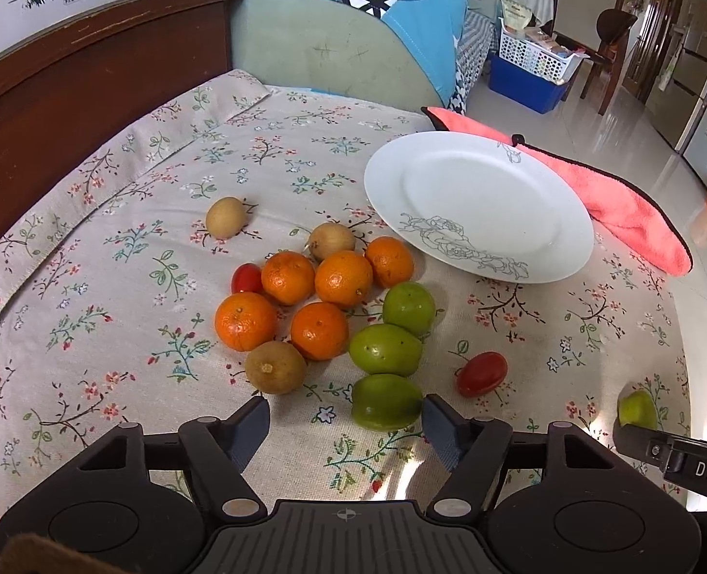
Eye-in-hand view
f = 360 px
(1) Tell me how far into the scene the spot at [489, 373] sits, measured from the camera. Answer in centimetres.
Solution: 17.5 cm.
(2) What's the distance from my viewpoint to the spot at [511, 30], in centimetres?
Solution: 126.0 cm.
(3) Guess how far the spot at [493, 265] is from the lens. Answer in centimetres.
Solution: 23.1 cm.
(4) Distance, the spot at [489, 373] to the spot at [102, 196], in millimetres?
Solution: 341 mm.
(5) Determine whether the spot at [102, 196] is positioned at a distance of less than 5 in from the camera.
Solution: No.
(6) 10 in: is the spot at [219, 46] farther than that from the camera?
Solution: Yes.
